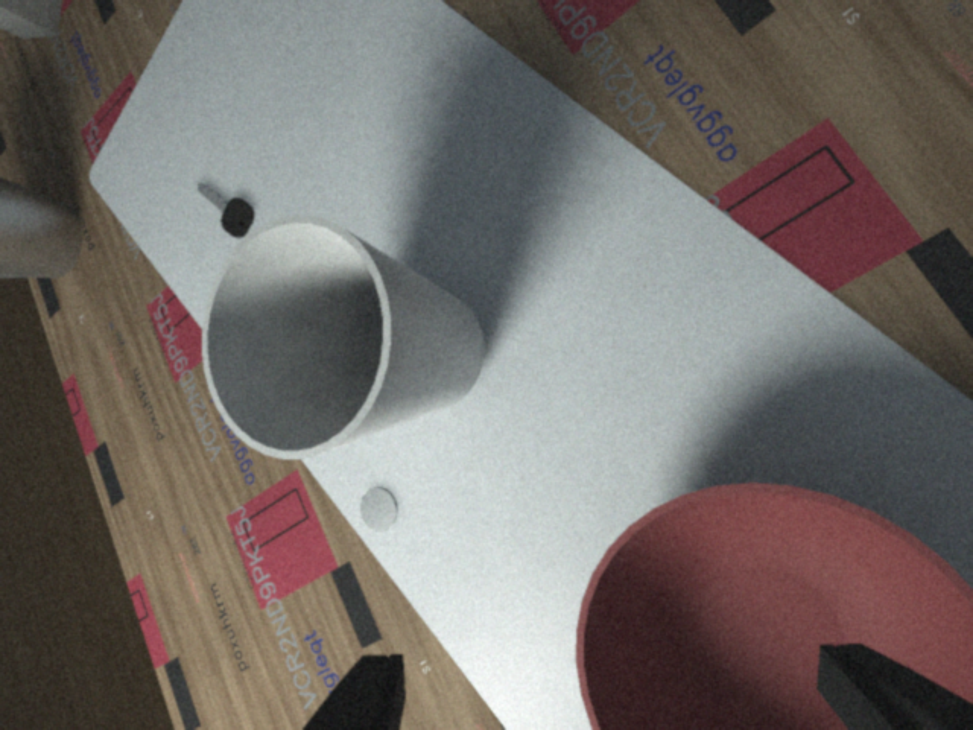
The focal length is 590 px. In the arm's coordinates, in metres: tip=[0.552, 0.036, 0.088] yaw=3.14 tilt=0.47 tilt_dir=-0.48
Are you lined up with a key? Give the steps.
Key: pixel (231, 212)
Spot straight below the gripper: (690, 512)
Gap right in the picture ≈ -0.264 m
Gap up in the picture ≈ 0.164 m
Picture right, in the arm's axes = (cos(yaw), sin(yaw)) = (cos(3.14), sin(3.14)) = (-1.000, 0.002)
Picture up, in the arm's axes = (-sin(yaw), cos(yaw)) = (-0.002, -1.000)
Move = gap right · picture right + gap up · picture up = -0.264 · (-1.000, 0.002) + 0.164 · (-0.002, -1.000) = (0.264, -0.165) m
Goal = tip + move = (0.552, 0.036) + (0.264, -0.165) = (0.816, -0.129) m
Length of the move = √(0.264² + (-0.165)²) = 0.311 m
Lined up (within 0.02 m)? 0.311 ≥ 0.02, so no
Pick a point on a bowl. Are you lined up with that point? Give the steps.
Bowl: pixel (759, 610)
Spot straight below the gripper: (690, 512)
Gap right in the picture ≈ 0.022 m
Gap up in the picture ≈ -0.042 m
Picture right, in the arm's axes = (cos(yaw), sin(yaw)) = (cos(3.14), sin(3.14)) = (-1.000, 0.002)
Picture up, in the arm's axes = (-sin(yaw), cos(yaw)) = (-0.002, -1.000)
Move = gap right · picture right + gap up · picture up = 0.022 · (-1.000, 0.002) + (-0.042) · (-0.002, -1.000) = (-0.022, 0.042) m
Goal = tip + move = (0.552, 0.036) + (-0.022, 0.042) = (0.530, 0.078) m
Length of the move = √((-0.022)² + 0.042²) = 0.047 m
Lined up (within 0.02 m)? 0.047 ≥ 0.02, so no
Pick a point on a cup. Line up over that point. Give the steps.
Cup: pixel (327, 339)
Spot straight below the gripper: (690, 512)
Gap right in the picture ≈ -0.160 m
Gap up in the picture ≈ 0.075 m
Picture right, in the arm's axes = (cos(yaw), sin(yaw)) = (cos(3.14), sin(3.14)) = (-1.000, 0.002)
Picture up, in the arm's axes = (-sin(yaw), cos(yaw)) = (-0.002, -1.000)
Move = gap right · picture right + gap up · picture up = -0.160 · (-1.000, 0.002) + 0.075 · (-0.002, -1.000) = (0.160, -0.075) m
Goal = tip + move = (0.552, 0.036) + (0.160, -0.075) = (0.712, -0.039) m
Length of the move = √(0.160² + (-0.075)²) = 0.177 m
Lined up to begin with (within 0.02 m)? 0.177 ≥ 0.02, so no
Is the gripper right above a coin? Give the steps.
Coin: pixel (379, 508)
Spot straight below the gripper: (690, 512)
Gap right in the picture ≈ -0.160 m
Gap up in the picture ≈ -0.012 m
Picture right, in the arm's axes = (cos(yaw), sin(yaw)) = (cos(3.14), sin(3.14)) = (-1.000, 0.002)
Picture up, in the arm's axes = (-sin(yaw), cos(yaw)) = (-0.002, -1.000)
Move = gap right · picture right + gap up · picture up = -0.160 · (-1.000, 0.002) + (-0.012) · (-0.002, -1.000) = (0.160, 0.012) m
Goal = tip + move = (0.552, 0.036) + (0.160, 0.012) = (0.712, 0.048) m
Length of the move = √(0.160² + 0.012²) = 0.160 m
Lined up (within 0.02 m)? 0.160 ≥ 0.02, so no
